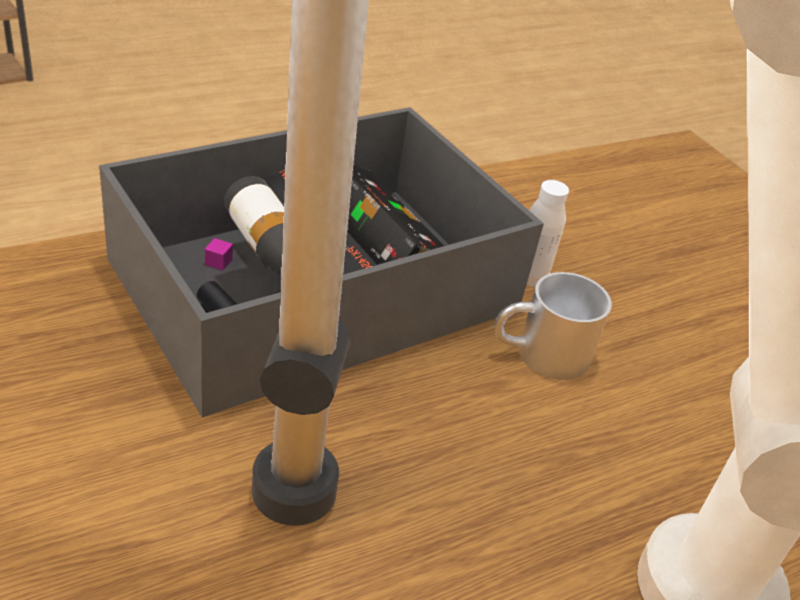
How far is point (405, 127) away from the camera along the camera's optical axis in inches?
44.08

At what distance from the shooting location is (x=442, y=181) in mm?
1083

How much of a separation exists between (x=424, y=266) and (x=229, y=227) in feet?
0.937

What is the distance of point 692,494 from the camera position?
85.7 centimetres

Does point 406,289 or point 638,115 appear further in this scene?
point 638,115

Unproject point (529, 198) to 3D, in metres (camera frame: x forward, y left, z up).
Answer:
(1.216, -0.172, 0.135)

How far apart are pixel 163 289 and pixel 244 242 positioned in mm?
220

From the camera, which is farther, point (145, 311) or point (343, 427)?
point (145, 311)

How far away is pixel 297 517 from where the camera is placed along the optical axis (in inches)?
29.95

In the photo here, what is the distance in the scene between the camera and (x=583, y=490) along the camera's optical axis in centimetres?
84.3

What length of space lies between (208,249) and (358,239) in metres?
0.165

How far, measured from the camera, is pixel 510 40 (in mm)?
3390

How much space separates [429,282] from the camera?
2.992 feet

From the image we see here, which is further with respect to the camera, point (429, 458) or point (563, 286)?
point (563, 286)

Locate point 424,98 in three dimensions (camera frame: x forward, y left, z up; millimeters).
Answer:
(2947, -79, 648)

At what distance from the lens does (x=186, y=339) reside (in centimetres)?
82.5

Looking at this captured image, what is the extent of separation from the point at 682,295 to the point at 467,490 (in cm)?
42.5
